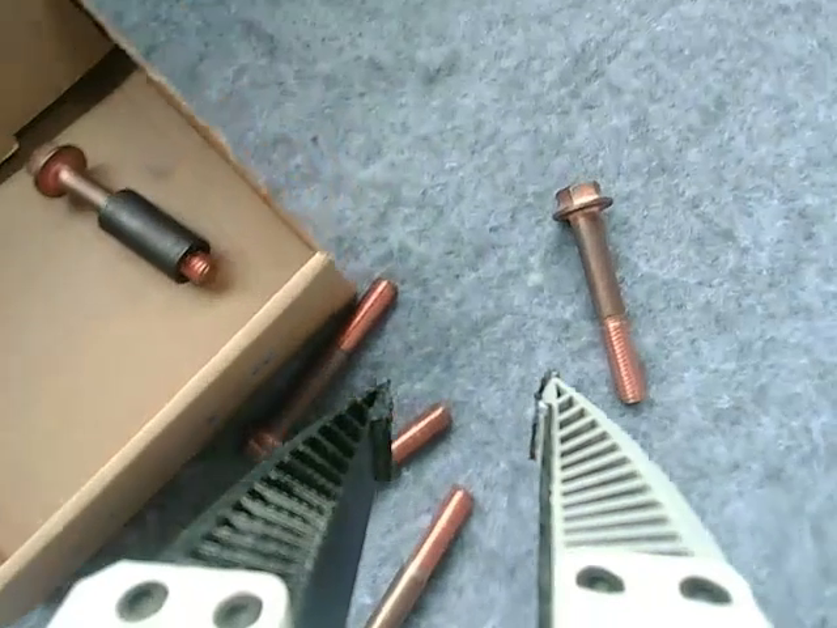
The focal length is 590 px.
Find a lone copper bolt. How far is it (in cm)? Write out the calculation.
Pixel: (603, 289)
Opposite edges: (578, 185), (618, 398)
Size in pixels = √((618 − 578)² + (398 − 185)²) = 217 px
Real size ≈ 7.3 cm
Distance = focal length × real size ÷ size in pixels = 590 × 7.3 ÷ 217 = 19.8 cm
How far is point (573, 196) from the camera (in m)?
0.197
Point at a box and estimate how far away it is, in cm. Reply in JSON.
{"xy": [90, 393], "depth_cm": 20.8}
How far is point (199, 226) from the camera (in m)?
0.215
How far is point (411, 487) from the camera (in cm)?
20.0
